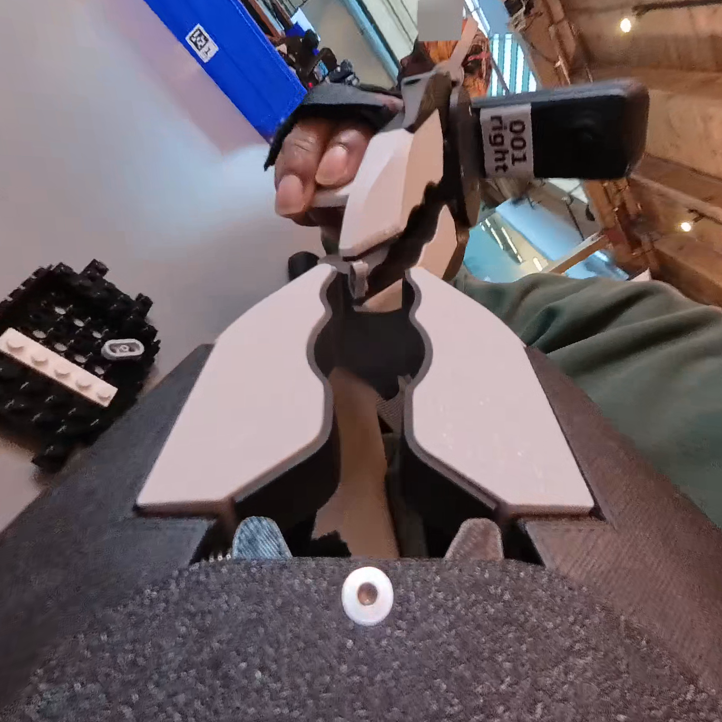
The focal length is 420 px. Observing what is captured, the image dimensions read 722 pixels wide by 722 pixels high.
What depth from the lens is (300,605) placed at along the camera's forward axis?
0.053 m

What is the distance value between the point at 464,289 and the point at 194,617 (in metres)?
0.445

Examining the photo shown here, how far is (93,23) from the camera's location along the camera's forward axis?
1.135 ft

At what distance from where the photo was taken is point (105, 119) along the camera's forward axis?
0.278 metres

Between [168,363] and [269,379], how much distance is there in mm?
144

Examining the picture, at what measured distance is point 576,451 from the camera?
7.3 cm

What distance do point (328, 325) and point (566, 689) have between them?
0.074m

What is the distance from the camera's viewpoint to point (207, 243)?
30.7 cm

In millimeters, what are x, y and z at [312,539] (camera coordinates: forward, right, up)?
(233, -23, -88)

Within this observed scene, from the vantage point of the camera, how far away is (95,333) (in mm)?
183

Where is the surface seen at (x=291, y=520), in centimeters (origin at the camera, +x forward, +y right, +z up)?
(7.8, -1.2, -2.6)

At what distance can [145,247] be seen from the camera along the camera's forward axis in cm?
24.1

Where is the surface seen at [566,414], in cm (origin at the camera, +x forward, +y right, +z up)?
(7.9, 3.8, -0.9)

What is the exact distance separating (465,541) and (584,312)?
0.403 meters

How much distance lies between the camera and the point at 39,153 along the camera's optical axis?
0.209 metres

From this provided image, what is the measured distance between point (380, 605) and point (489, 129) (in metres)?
0.239

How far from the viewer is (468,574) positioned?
0.055 metres
